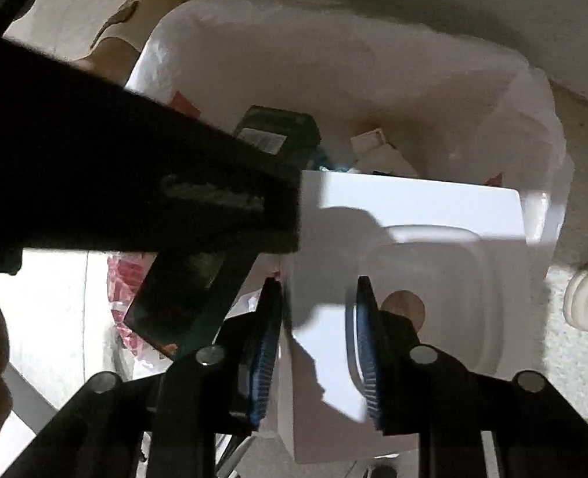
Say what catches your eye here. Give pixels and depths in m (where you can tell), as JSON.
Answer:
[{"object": "green box", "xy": [274, 131]}, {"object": "white box", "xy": [413, 207], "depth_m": 0.114}]

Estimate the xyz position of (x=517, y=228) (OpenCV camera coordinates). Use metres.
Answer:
(0.082, -0.002, 0.114)

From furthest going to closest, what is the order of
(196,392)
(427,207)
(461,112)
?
(461,112) → (427,207) → (196,392)

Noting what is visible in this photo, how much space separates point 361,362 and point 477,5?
0.400ft

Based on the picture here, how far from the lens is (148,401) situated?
68 millimetres

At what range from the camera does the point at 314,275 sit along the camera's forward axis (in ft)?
0.347

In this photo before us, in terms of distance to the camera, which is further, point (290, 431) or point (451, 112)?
point (451, 112)

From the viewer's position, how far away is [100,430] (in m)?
0.054

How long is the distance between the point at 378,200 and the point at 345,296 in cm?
3.3

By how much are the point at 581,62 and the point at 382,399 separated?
0.440ft

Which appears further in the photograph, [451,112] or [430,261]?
[451,112]

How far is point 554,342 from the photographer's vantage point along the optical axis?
13.20 inches

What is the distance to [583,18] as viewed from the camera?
0.062 m

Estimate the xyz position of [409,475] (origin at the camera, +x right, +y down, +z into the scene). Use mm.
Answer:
(153, 341, 407)

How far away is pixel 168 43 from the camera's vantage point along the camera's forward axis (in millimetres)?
151

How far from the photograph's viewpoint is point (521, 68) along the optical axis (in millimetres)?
112

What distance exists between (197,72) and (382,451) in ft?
0.621

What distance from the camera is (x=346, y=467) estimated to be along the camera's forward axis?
43.7cm
